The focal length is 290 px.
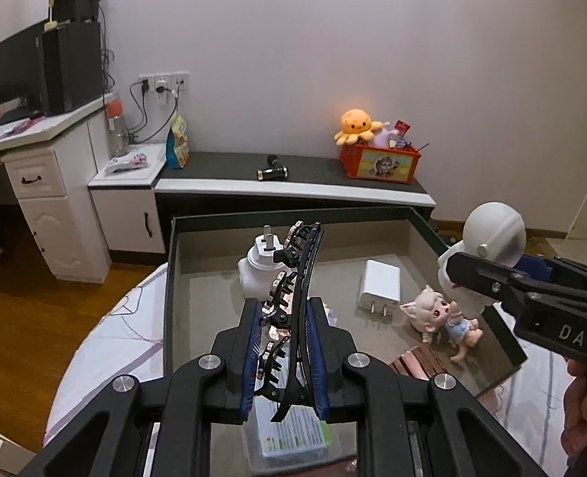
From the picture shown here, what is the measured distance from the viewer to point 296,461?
0.440 feet

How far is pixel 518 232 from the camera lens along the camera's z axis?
0.128m

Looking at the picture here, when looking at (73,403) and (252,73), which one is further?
(252,73)

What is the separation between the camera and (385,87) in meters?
1.168

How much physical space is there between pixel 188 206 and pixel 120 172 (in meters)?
0.333

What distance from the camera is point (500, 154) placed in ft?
4.653

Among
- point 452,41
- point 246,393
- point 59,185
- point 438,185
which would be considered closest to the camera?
point 246,393

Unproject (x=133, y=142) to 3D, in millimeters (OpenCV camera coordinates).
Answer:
(-777, -467, 1183)

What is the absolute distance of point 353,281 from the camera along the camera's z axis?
302 millimetres

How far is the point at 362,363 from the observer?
0.257 feet

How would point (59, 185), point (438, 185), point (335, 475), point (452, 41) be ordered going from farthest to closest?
1. point (438, 185)
2. point (452, 41)
3. point (59, 185)
4. point (335, 475)

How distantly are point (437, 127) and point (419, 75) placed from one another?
1.006ft

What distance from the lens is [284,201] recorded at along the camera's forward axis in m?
1.068

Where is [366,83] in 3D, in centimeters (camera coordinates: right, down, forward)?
(34.6, -71.5, 115.3)

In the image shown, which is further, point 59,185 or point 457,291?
point 59,185

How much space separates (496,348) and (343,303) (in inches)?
6.50

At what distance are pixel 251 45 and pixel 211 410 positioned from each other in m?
1.287

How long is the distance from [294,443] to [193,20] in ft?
4.443

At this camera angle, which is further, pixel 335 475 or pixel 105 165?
pixel 105 165

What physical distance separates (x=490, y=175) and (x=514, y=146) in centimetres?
27.8

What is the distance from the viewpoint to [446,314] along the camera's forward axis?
23.0 cm

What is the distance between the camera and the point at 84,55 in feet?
2.407

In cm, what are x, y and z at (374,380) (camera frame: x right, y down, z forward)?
(2.3, 4.0, 7.1)
